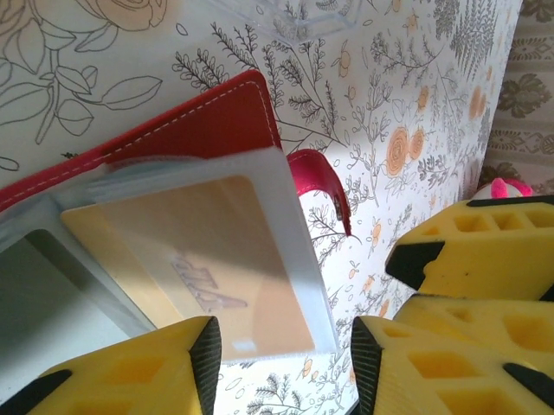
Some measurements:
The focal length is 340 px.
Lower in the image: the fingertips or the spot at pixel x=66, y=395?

The spot at pixel x=66, y=395.

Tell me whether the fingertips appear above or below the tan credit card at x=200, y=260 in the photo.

Below.

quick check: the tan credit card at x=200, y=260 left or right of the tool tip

Left.

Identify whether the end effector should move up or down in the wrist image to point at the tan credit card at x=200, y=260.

Up.

